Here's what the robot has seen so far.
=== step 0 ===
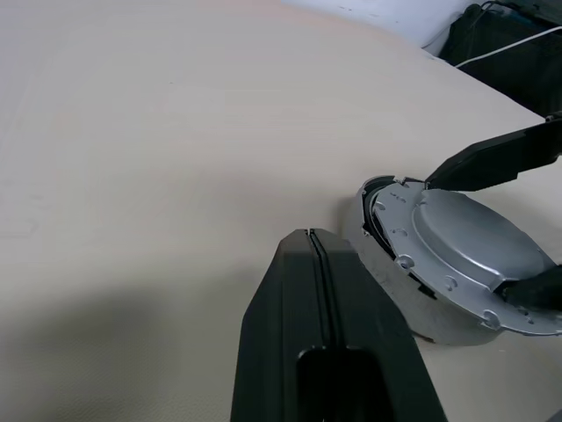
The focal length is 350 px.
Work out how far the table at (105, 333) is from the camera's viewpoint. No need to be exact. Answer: 0.11 m.
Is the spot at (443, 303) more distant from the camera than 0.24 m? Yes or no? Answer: no
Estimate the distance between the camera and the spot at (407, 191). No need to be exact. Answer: Estimated at 0.18 m.
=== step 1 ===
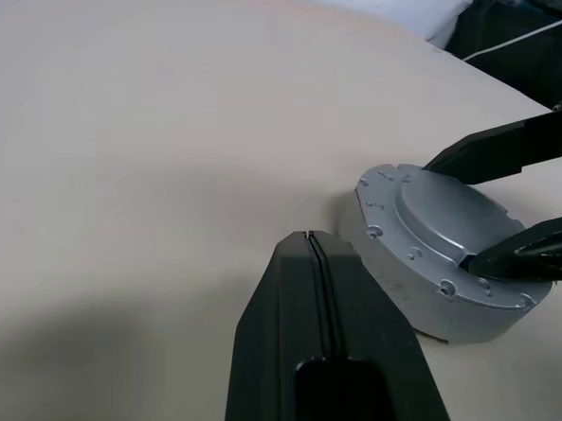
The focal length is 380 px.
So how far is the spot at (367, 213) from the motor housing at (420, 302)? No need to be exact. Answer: 0.04 m
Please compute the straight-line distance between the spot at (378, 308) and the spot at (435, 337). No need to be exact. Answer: 0.11 m
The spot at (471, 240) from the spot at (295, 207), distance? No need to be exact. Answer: It's about 0.08 m.
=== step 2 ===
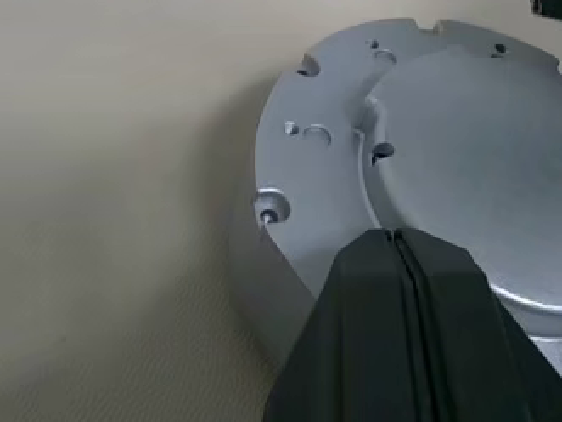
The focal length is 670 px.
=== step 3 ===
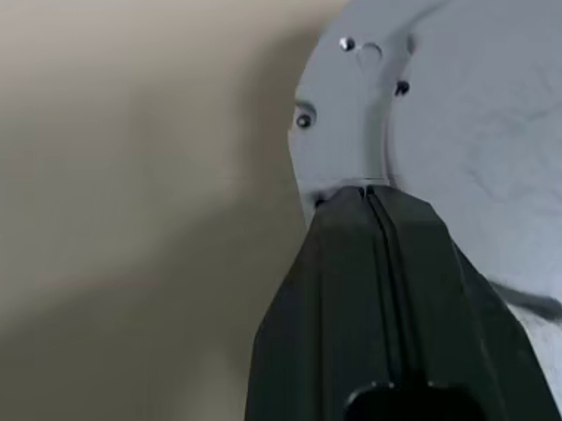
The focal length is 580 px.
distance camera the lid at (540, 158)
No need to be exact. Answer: Close to 0.10 m.
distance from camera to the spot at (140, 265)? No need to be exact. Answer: Roughly 0.11 m.
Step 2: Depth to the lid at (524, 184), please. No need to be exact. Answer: The camera is 0.12 m from the lid at (524, 184).
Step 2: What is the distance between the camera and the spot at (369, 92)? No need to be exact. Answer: 0.13 m, roughly.
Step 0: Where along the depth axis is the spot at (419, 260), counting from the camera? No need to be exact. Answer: I'd say 0.14 m.
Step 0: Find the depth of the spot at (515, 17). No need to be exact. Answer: That's 0.82 m.
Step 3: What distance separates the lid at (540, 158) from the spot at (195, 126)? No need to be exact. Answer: They're about 0.07 m apart.
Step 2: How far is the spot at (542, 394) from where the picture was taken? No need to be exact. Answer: Maybe 0.06 m.
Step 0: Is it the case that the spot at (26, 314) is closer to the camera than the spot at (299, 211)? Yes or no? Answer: yes
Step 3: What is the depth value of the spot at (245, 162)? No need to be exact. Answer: Estimated at 0.12 m.
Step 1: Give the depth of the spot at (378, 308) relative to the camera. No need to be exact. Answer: The spot at (378, 308) sits about 0.07 m away.
